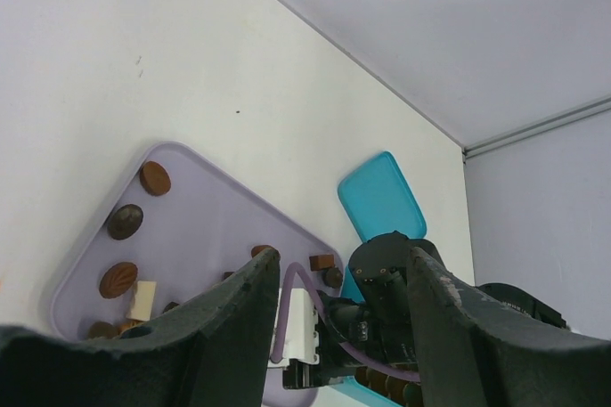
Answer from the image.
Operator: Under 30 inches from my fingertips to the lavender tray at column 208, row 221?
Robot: Yep.
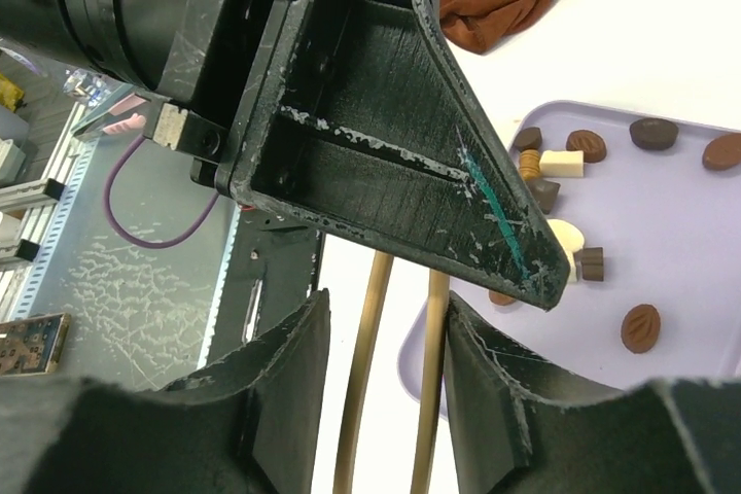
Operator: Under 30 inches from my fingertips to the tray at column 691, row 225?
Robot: Yep.
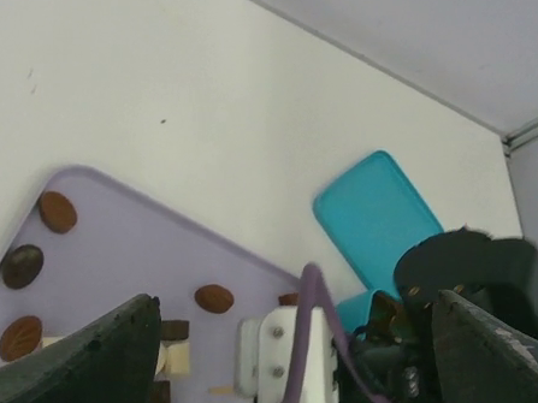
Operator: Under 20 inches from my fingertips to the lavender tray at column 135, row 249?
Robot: Yep.
